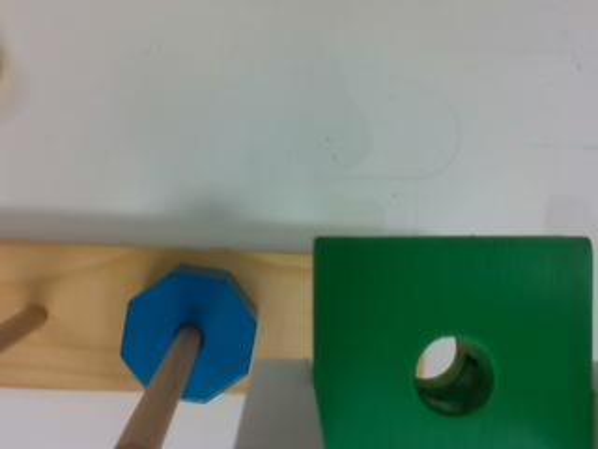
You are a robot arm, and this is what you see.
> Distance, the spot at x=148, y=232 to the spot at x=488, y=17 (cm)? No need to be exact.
~24 cm
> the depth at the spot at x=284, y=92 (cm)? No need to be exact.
Somewhere near 35 cm.
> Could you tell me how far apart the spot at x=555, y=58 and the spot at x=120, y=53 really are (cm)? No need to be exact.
Close to 26 cm.
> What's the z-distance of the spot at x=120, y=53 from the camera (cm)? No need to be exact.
Its depth is about 34 cm.
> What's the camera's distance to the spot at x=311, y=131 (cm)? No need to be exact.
Around 35 cm.
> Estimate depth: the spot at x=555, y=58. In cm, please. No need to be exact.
The camera is 35 cm from the spot at x=555, y=58.
